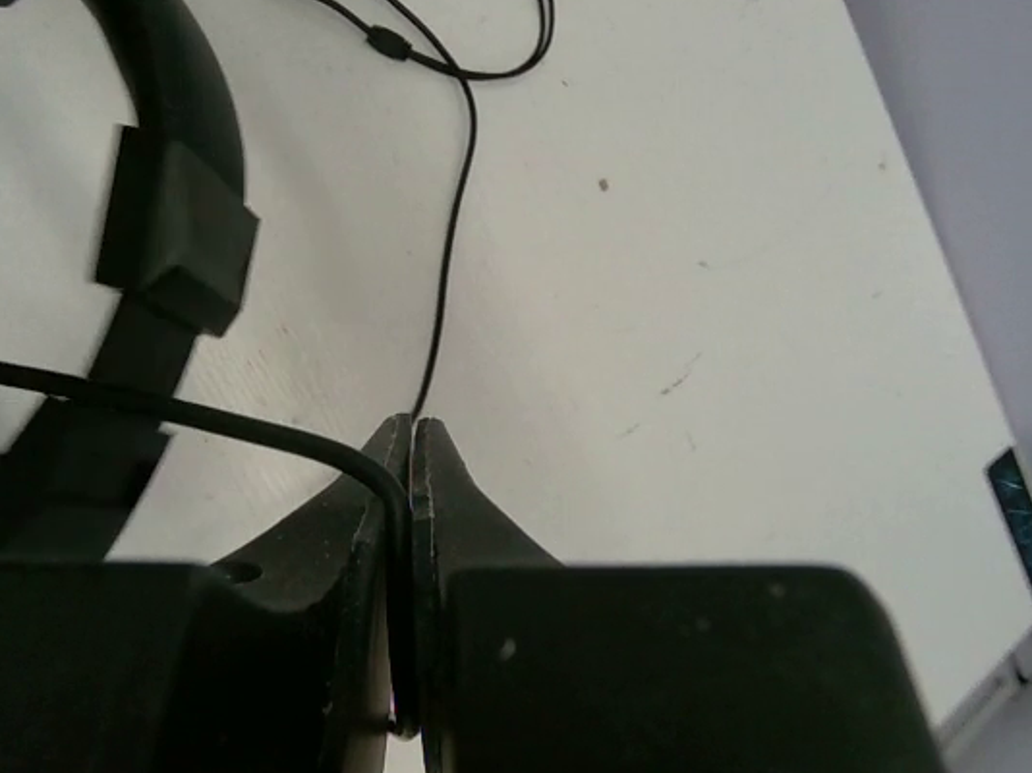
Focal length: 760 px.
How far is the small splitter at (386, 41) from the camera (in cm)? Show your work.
Actual size ≈ 2.3 cm
Edges: (366, 31), (411, 54)
Size in the image = sqrt((411 - 366)^2 + (54 - 31)^2) = 51 px
Distance from the camera = focal length * actual size / size in the image = 760 * 2.3 / 51 = 34.3 cm
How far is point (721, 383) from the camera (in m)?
0.41
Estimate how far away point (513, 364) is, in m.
0.37
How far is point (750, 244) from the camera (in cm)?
42.5
